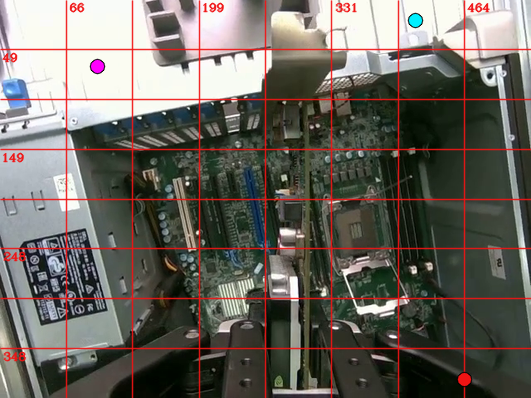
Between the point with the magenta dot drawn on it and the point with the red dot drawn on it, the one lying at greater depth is the point with the magenta dot drawn on it.
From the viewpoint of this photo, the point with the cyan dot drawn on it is 41.0cm away.
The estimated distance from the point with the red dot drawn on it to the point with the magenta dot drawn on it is 44.5cm.
